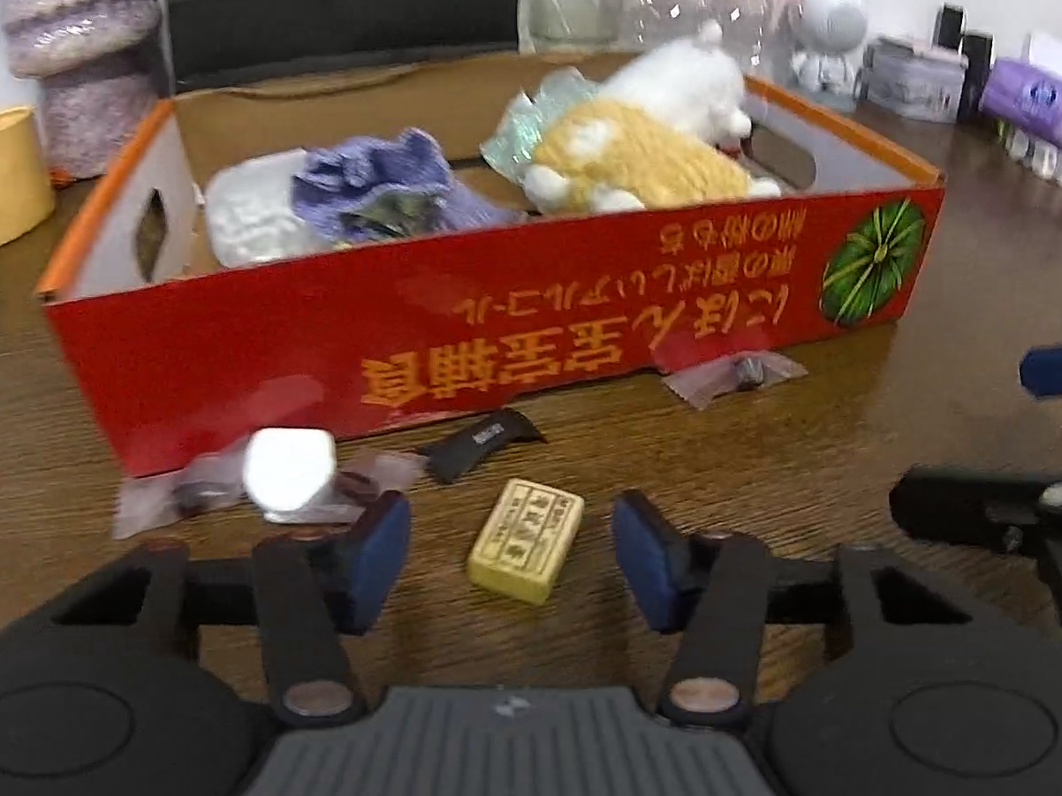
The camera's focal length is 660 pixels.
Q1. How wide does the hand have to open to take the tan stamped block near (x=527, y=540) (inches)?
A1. 0.9 inches

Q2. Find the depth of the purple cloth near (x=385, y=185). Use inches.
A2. 8.5 inches

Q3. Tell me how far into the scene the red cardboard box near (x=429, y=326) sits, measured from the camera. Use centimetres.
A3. 18.9 centimetres

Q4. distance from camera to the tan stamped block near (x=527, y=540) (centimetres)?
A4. 16.4 centimetres

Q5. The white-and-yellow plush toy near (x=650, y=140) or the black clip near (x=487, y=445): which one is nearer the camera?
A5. the black clip

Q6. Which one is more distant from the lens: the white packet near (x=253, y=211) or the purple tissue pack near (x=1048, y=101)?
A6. the purple tissue pack

